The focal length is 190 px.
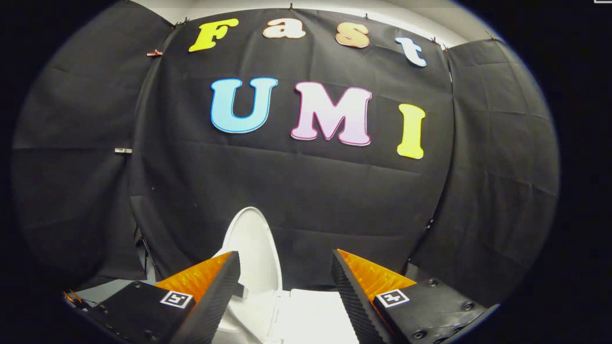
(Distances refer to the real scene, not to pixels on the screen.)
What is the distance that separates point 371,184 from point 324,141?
31.8 cm

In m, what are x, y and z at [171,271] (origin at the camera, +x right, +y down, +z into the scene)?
(-0.809, 0.704, 0.783)

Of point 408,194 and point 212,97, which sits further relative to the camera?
point 408,194

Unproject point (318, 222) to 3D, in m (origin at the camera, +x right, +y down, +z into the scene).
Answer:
(0.061, 0.268, 0.860)

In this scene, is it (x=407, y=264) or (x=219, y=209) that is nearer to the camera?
(x=219, y=209)

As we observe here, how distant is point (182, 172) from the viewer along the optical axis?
79.1 centimetres

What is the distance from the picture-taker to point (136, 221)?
0.698 meters

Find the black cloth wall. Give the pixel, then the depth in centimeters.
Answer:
(318,193), 84.9 centimeters

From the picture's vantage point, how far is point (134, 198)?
700 millimetres

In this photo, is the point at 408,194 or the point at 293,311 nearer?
the point at 293,311

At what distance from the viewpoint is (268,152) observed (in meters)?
0.822

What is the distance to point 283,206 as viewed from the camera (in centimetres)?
84.5

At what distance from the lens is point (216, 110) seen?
789 millimetres

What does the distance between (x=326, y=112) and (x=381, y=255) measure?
90.6 cm

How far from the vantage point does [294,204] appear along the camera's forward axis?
847 millimetres

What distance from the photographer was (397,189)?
34.53 inches

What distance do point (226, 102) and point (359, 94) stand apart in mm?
646

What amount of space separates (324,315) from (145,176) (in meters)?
1.106
